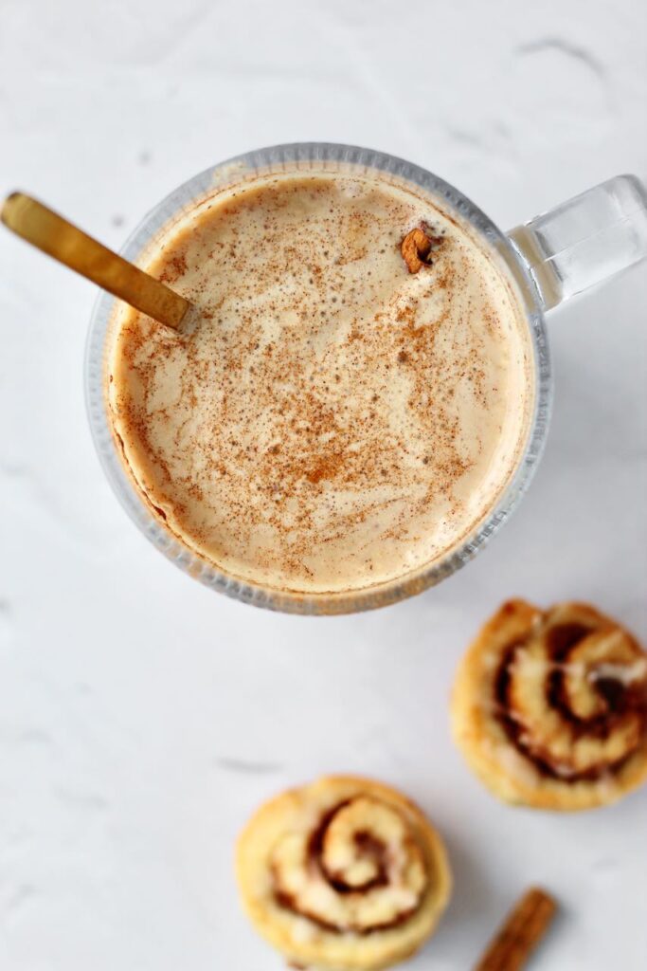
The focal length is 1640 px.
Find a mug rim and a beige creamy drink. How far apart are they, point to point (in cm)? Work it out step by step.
Mug rim: pixel (310, 161), depth ≈ 30.5 cm
Beige creamy drink: pixel (324, 383), depth ≈ 30.7 cm
Offset in the image plane ≈ 4.1 cm
Depth offset = 30.7 - 30.5 = 0.2 cm
Straight-line distance = √(offset in the image plane² + depth offset²) = √(4.1² + 0.2²) = 4.1 cm
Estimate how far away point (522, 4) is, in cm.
34.1
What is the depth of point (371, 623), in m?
0.34
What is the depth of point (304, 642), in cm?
34.5
